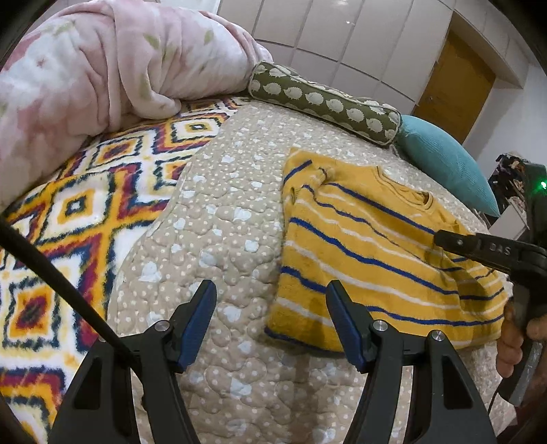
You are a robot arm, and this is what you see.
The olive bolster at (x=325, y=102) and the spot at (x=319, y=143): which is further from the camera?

the olive bolster at (x=325, y=102)

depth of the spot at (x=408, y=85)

roughly 1.355 meters

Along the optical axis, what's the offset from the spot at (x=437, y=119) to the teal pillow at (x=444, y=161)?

roughly -1.518 meters

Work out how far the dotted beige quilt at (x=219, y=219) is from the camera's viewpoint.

roughly 0.184 meters

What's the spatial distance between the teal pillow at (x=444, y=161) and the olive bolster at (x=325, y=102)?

roughly 0.343 meters

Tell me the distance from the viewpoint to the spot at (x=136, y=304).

roughly 0.114 meters

